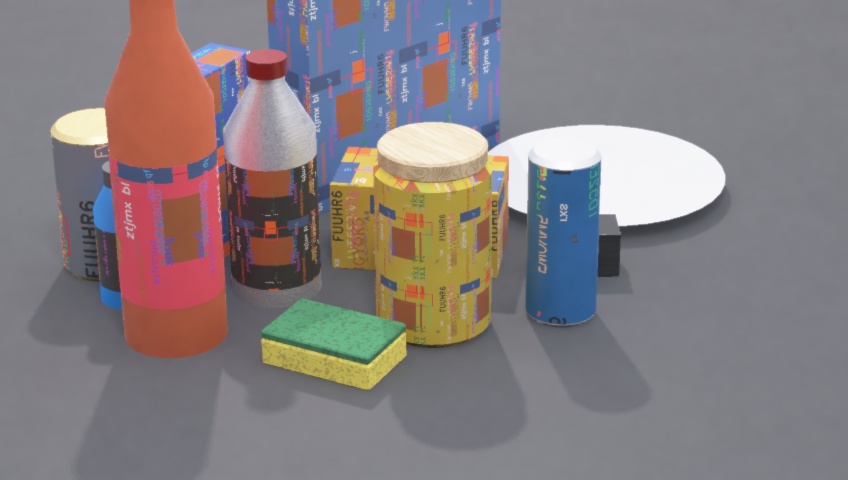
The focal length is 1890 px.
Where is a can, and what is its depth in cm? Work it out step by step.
Position in the image: (562, 231)
Edges: (560, 327), (565, 138)
Span in pixels = √((565 - 560)² + (327 - 138)²) = 189 px
True span ≈ 14.0 cm
Depth = focal length × true span / span in pixels = 1890 × 14.0 / 189 = 140.0 cm
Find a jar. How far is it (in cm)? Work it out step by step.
Position in the image: (433, 232)
Edges: (432, 122), (432, 347)
Span in pixels = 347 - 122 = 225 px
True span ≈ 16.3 cm
Depth = focal length × true span / span in pixels = 1890 × 16.3 / 225 = 136.9 cm
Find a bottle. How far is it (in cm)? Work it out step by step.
Position in the image: (272, 189)
Edges: (265, 49), (278, 307)
Span in pixels = √((278 - 265)² + (307 - 49)²) = 258 px
True span ≈ 19.6 cm
Depth = focal length × true span / span in pixels = 1890 × 19.6 / 258 = 143.6 cm
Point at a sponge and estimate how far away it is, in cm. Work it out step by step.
Position in the image: (334, 344)
Edges: (265, 327), (400, 360)
Span in pixels = √((400 - 265)² + (360 - 327)²) = 139 px
True span ≈ 9.9 cm
Depth = focal length × true span / span in pixels = 1890 × 9.9 / 139 = 134.6 cm
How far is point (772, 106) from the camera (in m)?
1.790
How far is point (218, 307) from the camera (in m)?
1.370
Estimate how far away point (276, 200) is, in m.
1.393
